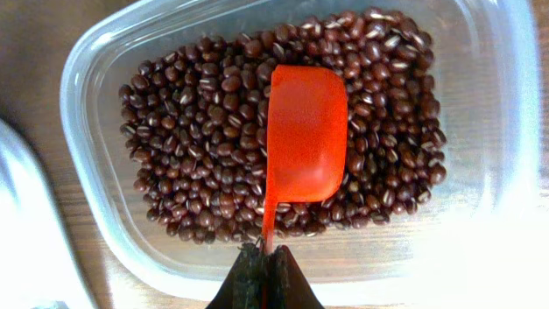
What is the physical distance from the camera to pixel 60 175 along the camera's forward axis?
23.0cm

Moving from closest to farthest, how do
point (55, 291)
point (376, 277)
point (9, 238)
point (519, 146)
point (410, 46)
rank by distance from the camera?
point (410, 46) < point (519, 146) < point (376, 277) < point (9, 238) < point (55, 291)

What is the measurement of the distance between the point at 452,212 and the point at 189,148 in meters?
0.142

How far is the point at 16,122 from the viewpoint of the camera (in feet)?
0.752

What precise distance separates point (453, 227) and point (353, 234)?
5.4cm

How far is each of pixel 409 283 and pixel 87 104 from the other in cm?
19.5

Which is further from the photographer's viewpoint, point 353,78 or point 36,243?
point 36,243

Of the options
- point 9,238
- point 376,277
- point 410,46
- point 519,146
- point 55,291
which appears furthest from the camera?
point 55,291

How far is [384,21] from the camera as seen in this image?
10.9 cm

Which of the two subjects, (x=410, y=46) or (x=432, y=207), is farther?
(x=432, y=207)

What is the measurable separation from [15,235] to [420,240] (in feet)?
0.944

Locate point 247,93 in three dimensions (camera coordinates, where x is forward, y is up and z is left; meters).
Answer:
(0.122, 0.026, 0.012)

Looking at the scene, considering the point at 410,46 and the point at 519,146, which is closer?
the point at 410,46

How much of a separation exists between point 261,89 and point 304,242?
0.108 m

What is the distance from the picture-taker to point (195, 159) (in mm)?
131

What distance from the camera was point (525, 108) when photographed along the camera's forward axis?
0.133 m

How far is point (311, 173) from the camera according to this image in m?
0.100

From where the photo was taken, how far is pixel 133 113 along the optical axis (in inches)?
5.06

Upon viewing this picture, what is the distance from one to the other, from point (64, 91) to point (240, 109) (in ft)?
0.229

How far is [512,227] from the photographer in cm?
14.8

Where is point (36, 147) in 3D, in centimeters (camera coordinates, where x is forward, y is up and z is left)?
(23.0, 0.6, 19.7)

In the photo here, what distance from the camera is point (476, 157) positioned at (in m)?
0.144

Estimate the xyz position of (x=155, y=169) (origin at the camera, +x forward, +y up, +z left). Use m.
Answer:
(0.136, -0.007, 0.057)
